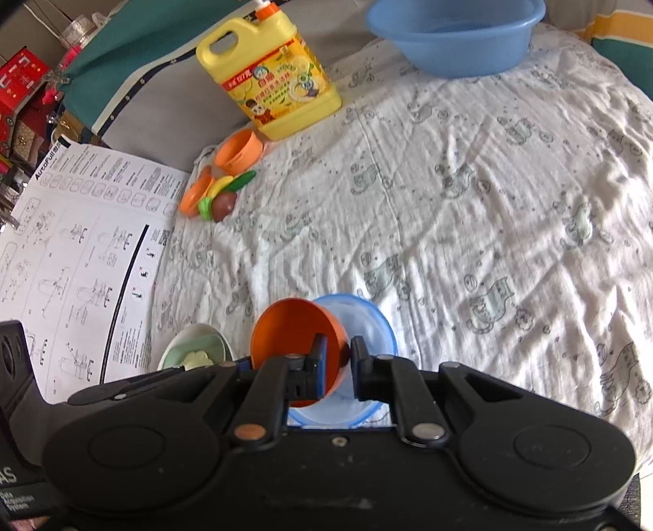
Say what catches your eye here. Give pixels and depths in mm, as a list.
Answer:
- instruction sheet [82, 237]: 496 mm

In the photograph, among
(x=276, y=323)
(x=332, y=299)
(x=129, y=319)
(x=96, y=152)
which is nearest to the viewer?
(x=276, y=323)

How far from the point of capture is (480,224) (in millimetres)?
248

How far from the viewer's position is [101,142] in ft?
2.041

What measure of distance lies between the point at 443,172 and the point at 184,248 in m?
0.438

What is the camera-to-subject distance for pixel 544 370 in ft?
0.568

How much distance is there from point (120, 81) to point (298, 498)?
32.97 inches

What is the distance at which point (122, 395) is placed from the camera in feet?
0.206

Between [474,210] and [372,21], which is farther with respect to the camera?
[372,21]

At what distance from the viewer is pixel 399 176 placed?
12.67 inches

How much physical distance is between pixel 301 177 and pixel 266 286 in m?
0.156

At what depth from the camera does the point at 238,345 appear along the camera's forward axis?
12.76 inches

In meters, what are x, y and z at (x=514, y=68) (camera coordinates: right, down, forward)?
(0.246, -0.282, 0.301)

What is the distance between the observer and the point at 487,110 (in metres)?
0.298

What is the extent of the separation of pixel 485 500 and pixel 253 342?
147 millimetres

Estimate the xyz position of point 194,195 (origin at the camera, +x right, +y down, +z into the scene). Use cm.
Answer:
(-29.0, -15.0, 55.2)

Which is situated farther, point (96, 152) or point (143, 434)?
point (96, 152)

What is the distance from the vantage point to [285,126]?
1.509 feet
